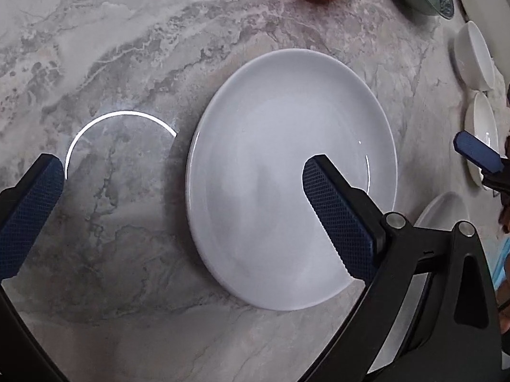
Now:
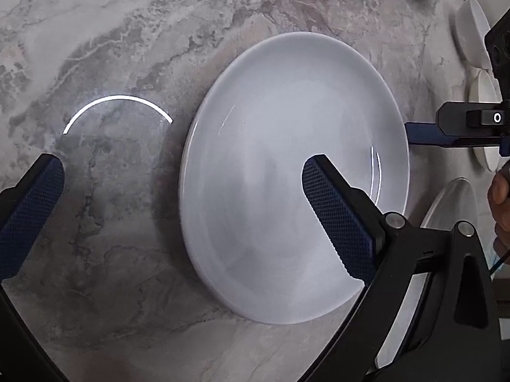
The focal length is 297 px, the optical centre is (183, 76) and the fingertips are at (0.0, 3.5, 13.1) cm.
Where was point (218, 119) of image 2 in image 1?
[222, 121]
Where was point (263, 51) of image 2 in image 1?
[264, 64]
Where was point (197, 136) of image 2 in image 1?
[202, 134]
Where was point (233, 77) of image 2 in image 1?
[236, 85]
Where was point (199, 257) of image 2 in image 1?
[202, 241]
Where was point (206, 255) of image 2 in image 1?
[208, 241]
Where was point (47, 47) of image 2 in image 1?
[79, 50]
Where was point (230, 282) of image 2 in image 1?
[230, 268]
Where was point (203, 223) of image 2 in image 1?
[206, 212]
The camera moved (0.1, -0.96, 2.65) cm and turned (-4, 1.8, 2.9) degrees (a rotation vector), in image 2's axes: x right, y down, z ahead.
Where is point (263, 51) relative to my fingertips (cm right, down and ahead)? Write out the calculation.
Match in image 1: (264, 64)
Lens distortion: small
Without the rotation = (264, 64) rotated by (4, -1.8, -2.9) degrees = (253, 39)
Shift in y = 39 - 51 = -12 px
Pixels from centre = 39 - 76 = -37 px
Depth = (focal length × move down - pixels from centre × move ahead) / shift = (297 × (-0.96) - (-37) × 2.65) / (-12) = (-285.12 - (-98.05)) / (-12) = -187.07 / (-12) = 15.6 cm
Right of the camera = (x - centre x) × depth / focal length = (263 - 183) × 15.6 / 297 = 4.2 cm
Down from the camera = (y - centre y) × depth / focal length = (51 - 76) × 15.6 / 297 = -1.3 cm
Offset = (right, down, depth) - fingertips = (4.2, -1.3, 15.6) - (0.0, 3.5, 13.1) = (4.2, -4.8, 2.5) cm
Would the fingertips close on that exact spot? no
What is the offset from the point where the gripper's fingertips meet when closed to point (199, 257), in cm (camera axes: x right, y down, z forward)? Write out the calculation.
Match in image 1: (202, 241)
Lens distortion: too large to triangulate
Depth ≈ 11.7 cm
Right of the camera ≈ 0.7 cm
Down from the camera ≈ 8.3 cm
Offset = (right, down, depth) - fingertips = (0.7, 8.3, 11.7) - (0.0, 3.5, 13.1) = (0.7, 4.8, -1.4) cm
Would the fingertips close on that exact spot? no
